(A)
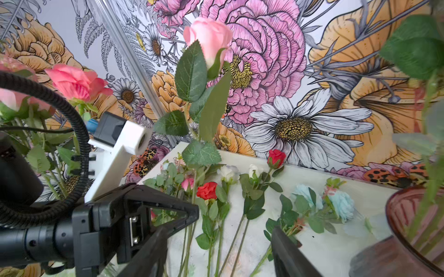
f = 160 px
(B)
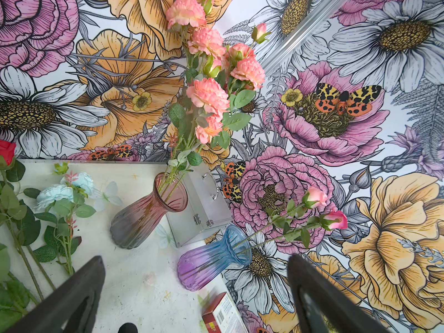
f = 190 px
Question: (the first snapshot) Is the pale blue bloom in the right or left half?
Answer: Right.

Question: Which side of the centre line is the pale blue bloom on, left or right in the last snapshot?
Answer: Left.

